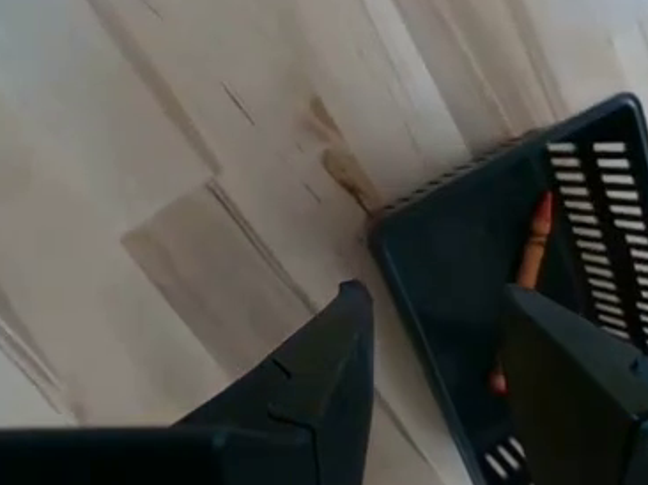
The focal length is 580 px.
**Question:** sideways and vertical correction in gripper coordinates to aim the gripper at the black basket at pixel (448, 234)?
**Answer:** right: 1.3 centimetres, then down: 4.1 centimetres

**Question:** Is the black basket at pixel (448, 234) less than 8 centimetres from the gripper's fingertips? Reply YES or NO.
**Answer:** NO

